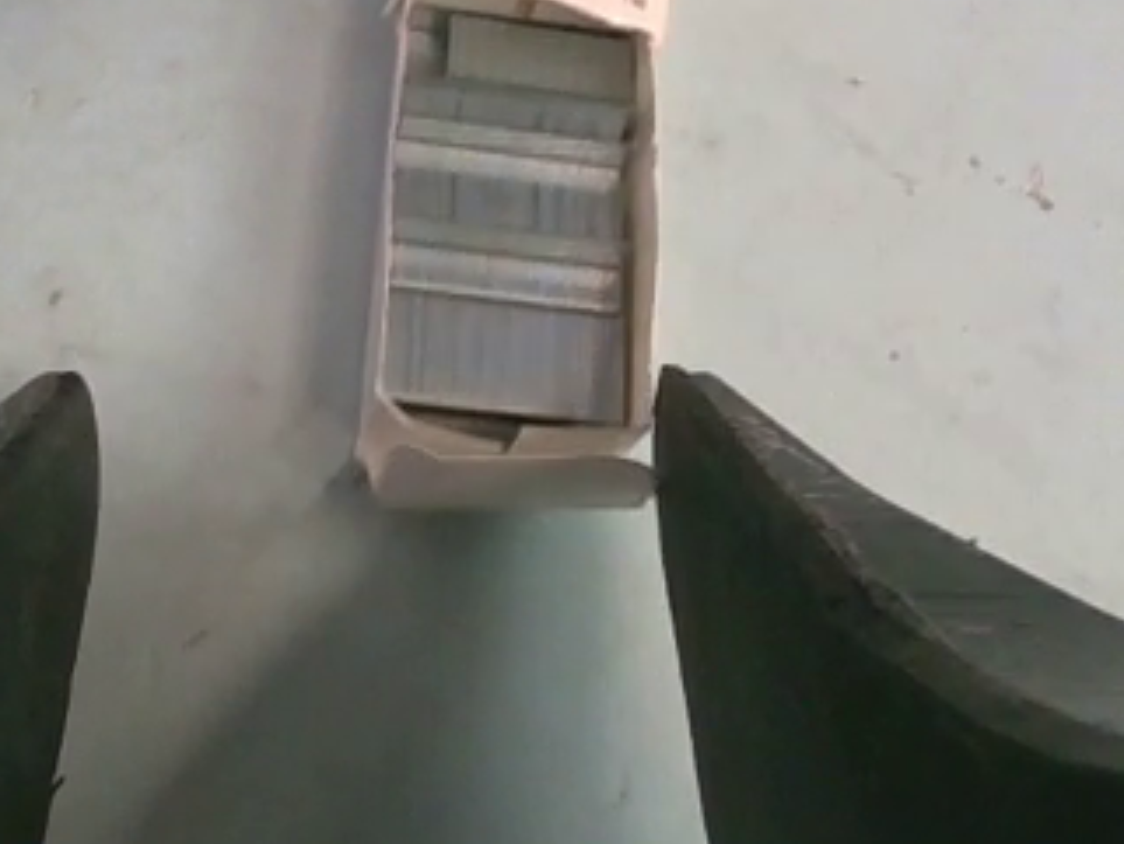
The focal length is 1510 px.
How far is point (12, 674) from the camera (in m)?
0.113
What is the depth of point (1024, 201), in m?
0.190
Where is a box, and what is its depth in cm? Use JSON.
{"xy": [509, 379], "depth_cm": 15.9}
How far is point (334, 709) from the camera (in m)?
0.147
